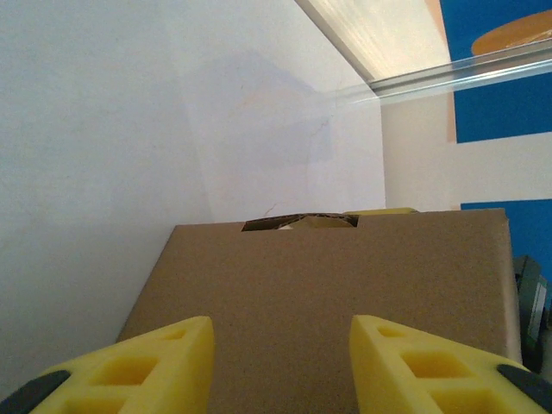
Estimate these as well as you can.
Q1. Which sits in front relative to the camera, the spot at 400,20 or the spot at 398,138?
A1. spot at 400,20

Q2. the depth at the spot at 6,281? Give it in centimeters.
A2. 13

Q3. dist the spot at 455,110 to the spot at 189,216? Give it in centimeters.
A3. 60

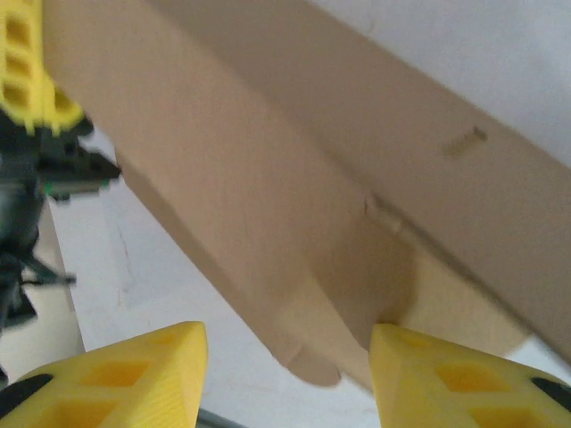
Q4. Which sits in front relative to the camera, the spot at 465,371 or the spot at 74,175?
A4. spot at 465,371

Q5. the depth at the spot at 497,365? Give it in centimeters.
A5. 7

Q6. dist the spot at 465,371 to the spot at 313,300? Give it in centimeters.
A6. 4

